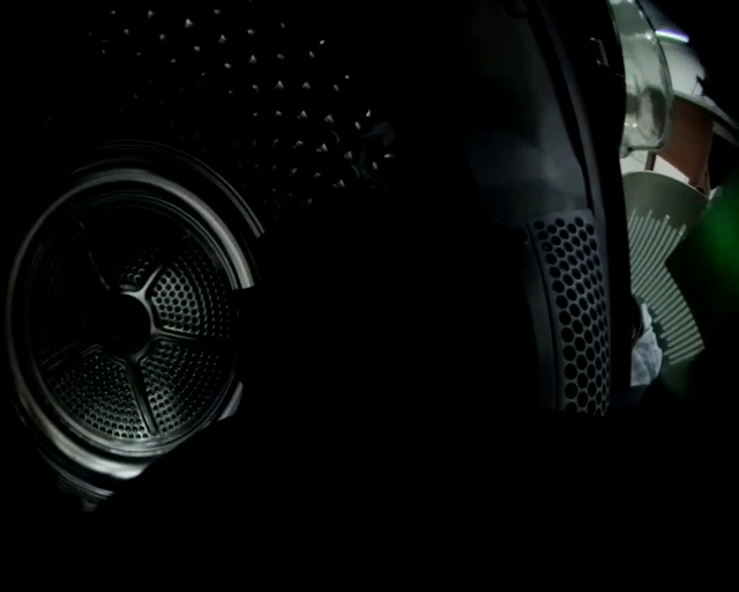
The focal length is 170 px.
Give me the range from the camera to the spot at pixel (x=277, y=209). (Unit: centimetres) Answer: about 26.9 cm
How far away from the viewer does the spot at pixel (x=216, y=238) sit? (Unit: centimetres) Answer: about 25.4 cm
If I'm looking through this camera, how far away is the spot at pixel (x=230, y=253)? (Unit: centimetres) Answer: about 27.5 cm
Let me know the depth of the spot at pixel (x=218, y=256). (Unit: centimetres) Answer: about 26.9 cm
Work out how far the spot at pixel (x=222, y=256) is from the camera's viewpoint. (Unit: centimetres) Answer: about 27.1 cm
